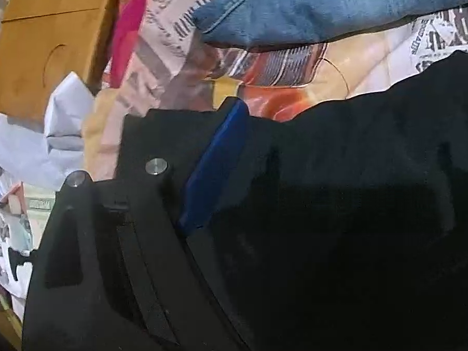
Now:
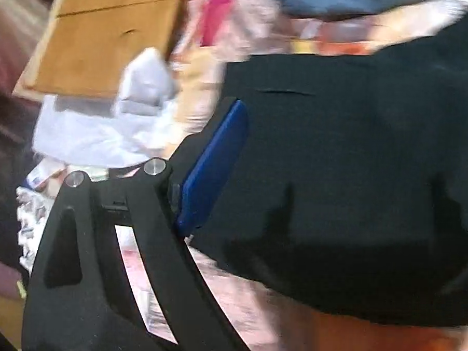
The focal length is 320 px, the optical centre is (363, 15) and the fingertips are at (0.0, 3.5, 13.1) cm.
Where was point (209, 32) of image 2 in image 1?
[117, 67]
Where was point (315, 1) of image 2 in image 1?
[241, 27]
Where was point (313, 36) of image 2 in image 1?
[238, 74]
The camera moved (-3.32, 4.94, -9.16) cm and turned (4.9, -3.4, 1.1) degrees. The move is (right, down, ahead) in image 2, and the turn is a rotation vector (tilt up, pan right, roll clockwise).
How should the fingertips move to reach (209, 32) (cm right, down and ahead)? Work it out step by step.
Match in image 1: (117, 67)
Lens distortion: too large to triangulate
Depth ~ 30.9 cm
Right of the camera ~ -16.2 cm
Down from the camera ~ 1.8 cm
From the fingertips = (right, down, depth) - fingertips = (-16.2, 1.8, 30.9) - (0.0, 3.5, 13.1) = (-16.2, -1.7, 17.8) cm
Would closing now pinch that exact spot? no
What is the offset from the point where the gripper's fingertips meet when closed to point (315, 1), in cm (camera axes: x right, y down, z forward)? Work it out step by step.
Match in image 1: (241, 27)
Lens distortion: small
Corrected for the turn = (241, 27) rotated by (-4.9, 3.4, -1.1) degrees = (262, 56)
Shift in y = 56 - 1 = 55 px
Pixels from centre = 56 - 15 = 41 px
Depth = (focal length * move down - pixels from centre * move ahead) / shift = (320 * 4.94 - 41 * (-9.16)) / 55 = (1580.8 - (-375.56)) / 55 = 1956.36 / 55 = 35.6 cm
Right of the camera ~ -5.5 cm
Down from the camera ~ -1.5 cm
From the fingertips = (right, down, depth) - fingertips = (-5.5, -1.5, 35.6) - (0.0, 3.5, 13.1) = (-5.5, -5.0, 22.5) cm
Would closing now pinch that exact spot? no
